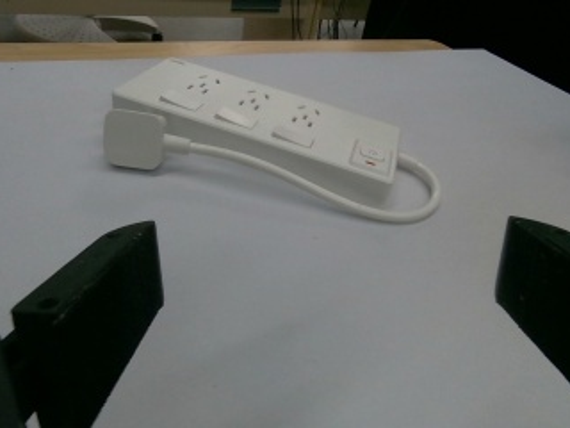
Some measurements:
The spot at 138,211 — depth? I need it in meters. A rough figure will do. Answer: 0.23 m
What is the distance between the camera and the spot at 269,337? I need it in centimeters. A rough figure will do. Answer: 19 cm
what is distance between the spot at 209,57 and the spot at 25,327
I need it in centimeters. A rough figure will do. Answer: 40 cm
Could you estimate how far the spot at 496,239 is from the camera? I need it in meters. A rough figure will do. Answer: 0.27 m
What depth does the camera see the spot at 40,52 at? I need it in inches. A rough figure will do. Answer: 16 in
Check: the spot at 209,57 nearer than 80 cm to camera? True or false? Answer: true
